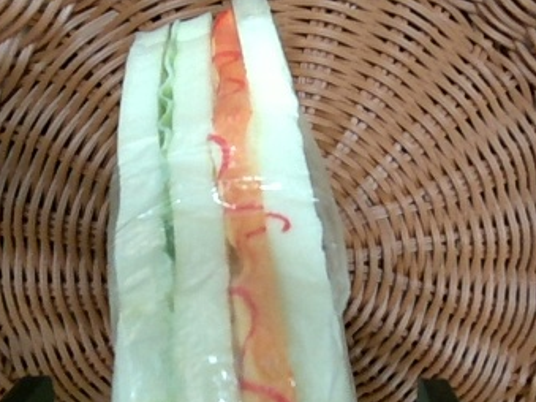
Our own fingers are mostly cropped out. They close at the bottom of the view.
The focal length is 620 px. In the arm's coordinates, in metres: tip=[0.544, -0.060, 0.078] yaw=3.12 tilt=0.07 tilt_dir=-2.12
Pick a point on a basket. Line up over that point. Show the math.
Basket: at (535, 166)
Going straight down, the gripper lands at: (240, 388)
Offset right in the picture: about 0.106 m
Offset up in the picture: about 0.053 m
Picture right, in the arm's axes = (cos(yaw), sin(yaw)) = (cos(3.12), sin(3.12)) = (-1.000, 0.022)
Picture up, in the arm's axes = (-sin(yaw), cos(yaw)) = (-0.022, -1.000)
Move = offset right * picture right + offset up * picture up = 0.106 * (-1.000, 0.022) + 0.053 * (-0.022, -1.000) = (-0.107, -0.051) m
New position = tip + move = (0.544, -0.060) + (-0.107, -0.051) = (0.437, -0.111) m
Distance to move = sqrt((-0.107)^2 + (-0.051)^2) = 0.119 m
Lined up already (within 0.02 m)? 0.119 >= 0.02, so no
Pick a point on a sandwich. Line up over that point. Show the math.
Sandwich: at (230, 326)
Going straight down, the gripper lands at: (240, 388)
Offset right in the picture: about -0.001 m
Offset up in the picture: about 0.028 m
Picture right, in the arm's axes = (cos(yaw), sin(yaw)) = (cos(3.12), sin(3.12)) = (-1.000, 0.022)
Picture up, in the arm's axes = (-sin(yaw), cos(yaw)) = (-0.022, -1.000)
Move = offset right * picture right + offset up * picture up = -0.001 * (-1.000, 0.022) + 0.028 * (-0.022, -1.000) = (0.000, -0.028) m
New position = tip + move = (0.544, -0.060) + (0.000, -0.028) = (0.544, -0.088) m
Distance to move = sqrt(0.000^2 + (-0.028)^2) = 0.028 m
Lined up already (within 0.02 m)? 0.028 >= 0.02, so no
